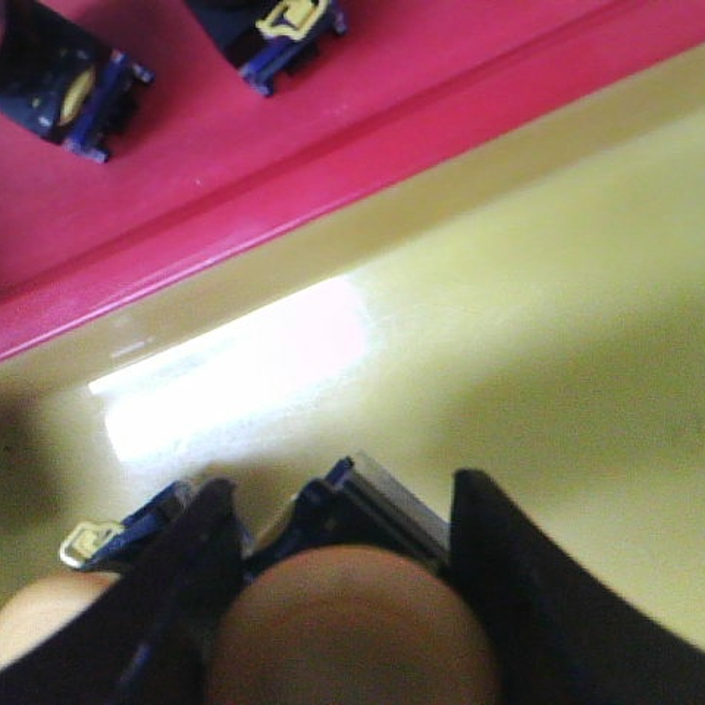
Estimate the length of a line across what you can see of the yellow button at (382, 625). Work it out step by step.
True size ≈ 3.3 cm
Edges: (221, 625), (481, 625)
Apparent size = 481 − 221 = 260 px
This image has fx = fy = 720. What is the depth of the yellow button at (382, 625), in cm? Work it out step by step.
Distance = focal length × true size ÷ apparent size = 720 × 3.3 ÷ 260 = 9.1 cm
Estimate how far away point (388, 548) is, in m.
0.113
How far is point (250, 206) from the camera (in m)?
0.183
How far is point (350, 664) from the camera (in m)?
0.089
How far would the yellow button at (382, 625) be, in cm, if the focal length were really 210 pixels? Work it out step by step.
Distance = focal length × true size ÷ apparent size = 210 × 3.3 ÷ 260 = 2.7 cm
